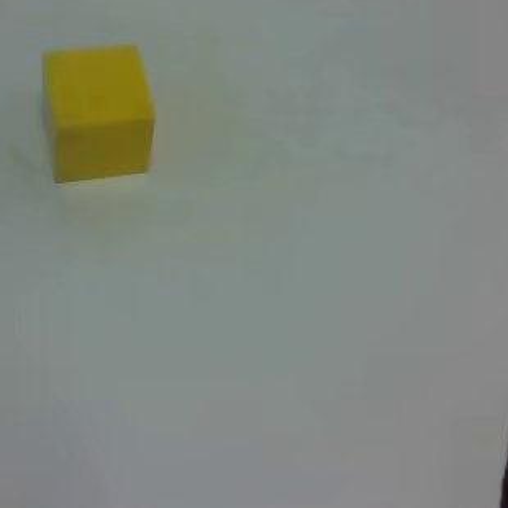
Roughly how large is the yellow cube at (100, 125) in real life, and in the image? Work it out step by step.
Actual size ≈ 5.1 cm
Edges: (93, 49), (106, 176)
Size in the image = sqrt((106 - 93)^2 + (176 - 49)^2) = 128 px
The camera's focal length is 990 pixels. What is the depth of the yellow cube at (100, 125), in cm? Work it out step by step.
Distance from the camera = focal length * actual size / size in the image = 990 * 5.1 / 128 = 39.4 cm
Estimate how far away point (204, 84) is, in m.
0.439
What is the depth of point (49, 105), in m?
0.380
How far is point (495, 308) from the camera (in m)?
0.391
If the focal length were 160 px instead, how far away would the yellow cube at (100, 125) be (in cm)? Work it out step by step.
Distance from the camera = focal length * actual size / size in the image = 160 * 5.1 / 128 = 6.4 cm
